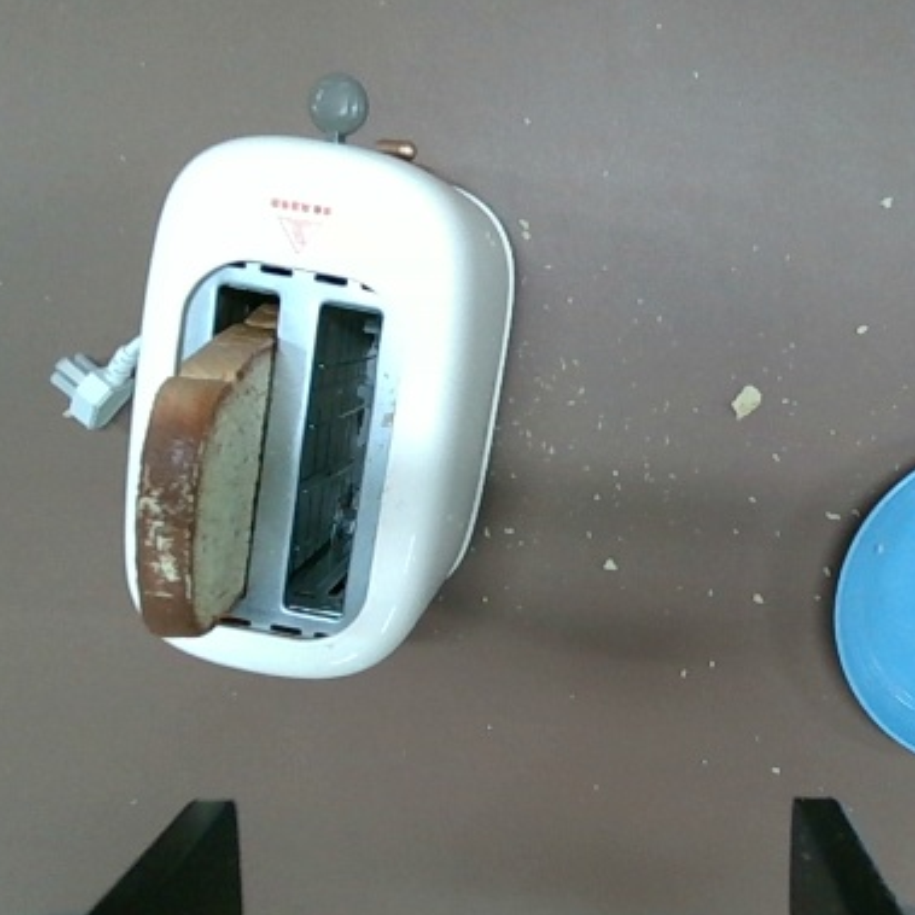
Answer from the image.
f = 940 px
For the tool tip to get to the bread slice, move it 11.4 cm left, 5.3 cm up and 14.8 cm forward.
